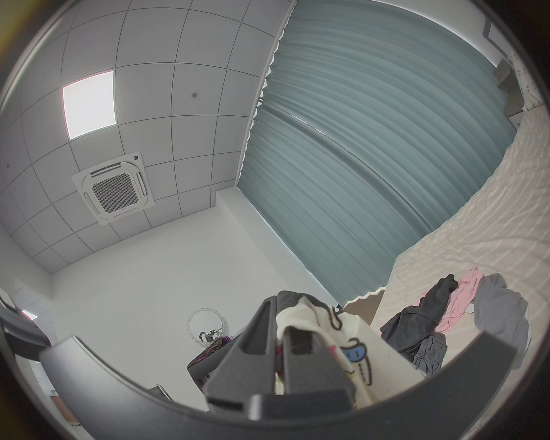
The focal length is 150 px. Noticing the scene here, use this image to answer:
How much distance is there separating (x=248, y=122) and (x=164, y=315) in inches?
119.19

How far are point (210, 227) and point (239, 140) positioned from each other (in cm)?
158.8

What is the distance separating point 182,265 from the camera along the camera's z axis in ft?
6.557

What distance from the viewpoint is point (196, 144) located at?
1746 mm

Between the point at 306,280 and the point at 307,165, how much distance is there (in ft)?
5.405

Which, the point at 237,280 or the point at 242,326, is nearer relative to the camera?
the point at 242,326

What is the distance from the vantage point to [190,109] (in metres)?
1.332

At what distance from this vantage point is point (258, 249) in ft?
7.332

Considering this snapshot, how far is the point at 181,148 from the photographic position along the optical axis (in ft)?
5.371

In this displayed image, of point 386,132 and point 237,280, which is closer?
point 386,132

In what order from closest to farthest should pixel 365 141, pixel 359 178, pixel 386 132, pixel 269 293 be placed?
pixel 386 132, pixel 365 141, pixel 359 178, pixel 269 293

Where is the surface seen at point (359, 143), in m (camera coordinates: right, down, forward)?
(0.791, -0.715, 1.185)

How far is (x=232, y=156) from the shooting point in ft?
7.667

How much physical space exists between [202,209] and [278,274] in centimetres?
194.3

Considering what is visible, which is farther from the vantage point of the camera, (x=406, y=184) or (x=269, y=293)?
(x=269, y=293)

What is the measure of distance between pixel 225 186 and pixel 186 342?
262.6 cm

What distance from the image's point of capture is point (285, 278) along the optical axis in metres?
2.075

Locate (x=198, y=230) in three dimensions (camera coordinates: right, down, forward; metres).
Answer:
(-1.368, 0.189, 2.464)

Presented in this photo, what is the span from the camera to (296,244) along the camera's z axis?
231.8 centimetres

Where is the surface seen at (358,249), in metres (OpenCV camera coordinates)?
(0.980, 0.343, 1.590)

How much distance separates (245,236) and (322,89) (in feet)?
7.311

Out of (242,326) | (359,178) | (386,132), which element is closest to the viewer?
(386,132)

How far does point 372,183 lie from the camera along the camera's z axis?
1231 millimetres
